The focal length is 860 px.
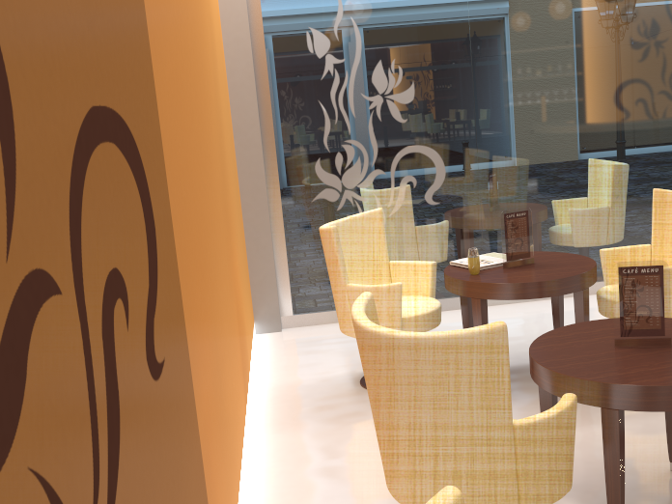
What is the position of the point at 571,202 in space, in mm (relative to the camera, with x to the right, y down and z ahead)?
(1858, -393, 6701)

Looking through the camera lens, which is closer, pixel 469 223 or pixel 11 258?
pixel 11 258

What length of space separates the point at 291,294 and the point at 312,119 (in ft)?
4.46

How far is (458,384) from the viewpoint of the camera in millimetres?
2588

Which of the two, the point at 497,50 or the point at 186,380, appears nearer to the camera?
the point at 186,380

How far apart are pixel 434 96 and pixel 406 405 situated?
4.17 metres

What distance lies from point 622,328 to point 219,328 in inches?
63.4

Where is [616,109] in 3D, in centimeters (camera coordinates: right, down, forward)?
(219, -111, 661)

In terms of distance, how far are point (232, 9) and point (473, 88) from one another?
189cm

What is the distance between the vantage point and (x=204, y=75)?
13.6 feet

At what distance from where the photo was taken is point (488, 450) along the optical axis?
8.66ft

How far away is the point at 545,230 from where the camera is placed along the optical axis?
22.1 ft

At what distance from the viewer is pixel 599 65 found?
6538 mm

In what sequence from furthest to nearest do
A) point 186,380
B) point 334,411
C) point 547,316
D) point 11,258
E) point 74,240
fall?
1. point 547,316
2. point 334,411
3. point 186,380
4. point 74,240
5. point 11,258

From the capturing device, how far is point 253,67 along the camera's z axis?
627cm

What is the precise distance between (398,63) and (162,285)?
4656 mm

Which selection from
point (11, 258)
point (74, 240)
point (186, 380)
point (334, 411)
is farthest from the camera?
point (334, 411)

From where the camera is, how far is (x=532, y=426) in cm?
265

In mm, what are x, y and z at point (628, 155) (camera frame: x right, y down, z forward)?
(2304, -758, 6675)

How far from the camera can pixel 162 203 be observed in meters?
2.26

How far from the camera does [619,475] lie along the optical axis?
2949 mm

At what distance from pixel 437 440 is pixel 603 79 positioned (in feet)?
15.3

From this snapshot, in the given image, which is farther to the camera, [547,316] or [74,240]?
[547,316]
